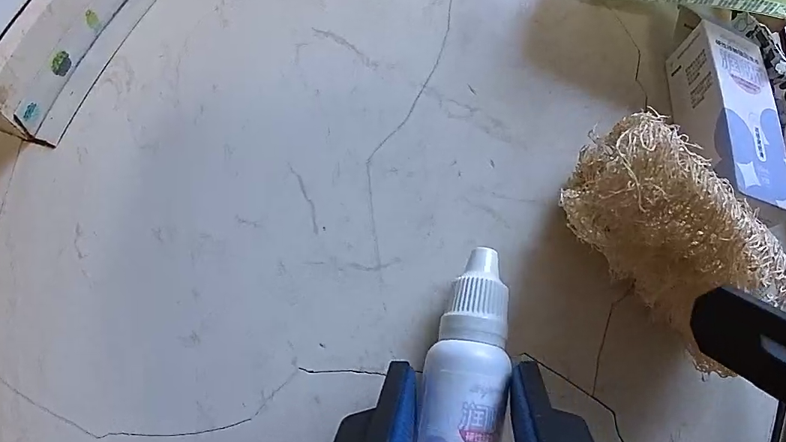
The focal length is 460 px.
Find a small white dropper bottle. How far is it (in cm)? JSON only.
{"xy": [463, 397], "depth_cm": 11.2}
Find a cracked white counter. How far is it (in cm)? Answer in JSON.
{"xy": [217, 172], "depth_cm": 14.1}
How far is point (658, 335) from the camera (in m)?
0.154
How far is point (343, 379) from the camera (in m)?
0.133
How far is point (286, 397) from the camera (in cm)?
12.9
